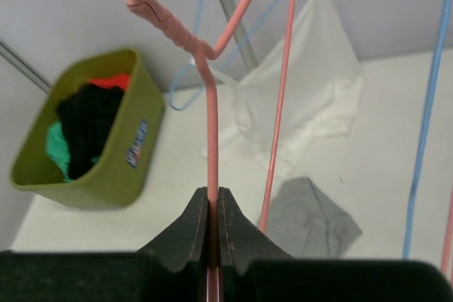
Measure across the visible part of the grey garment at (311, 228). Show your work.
Physical size ≈ 15.4 cm
Endpoints: (276, 196), (341, 255)
Apparent size = √((341 - 276)² + (255 - 196)²) = 88 px
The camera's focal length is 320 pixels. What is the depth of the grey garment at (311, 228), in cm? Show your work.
Distance from the camera = focal length · physical size / apparent size = 320 · 15.4 / 88 = 56.0 cm
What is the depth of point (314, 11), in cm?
52.3
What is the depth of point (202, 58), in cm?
11.1
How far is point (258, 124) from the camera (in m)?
0.575
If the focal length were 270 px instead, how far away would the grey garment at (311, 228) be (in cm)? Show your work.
Distance from the camera = focal length · physical size / apparent size = 270 · 15.4 / 88 = 47.2 cm
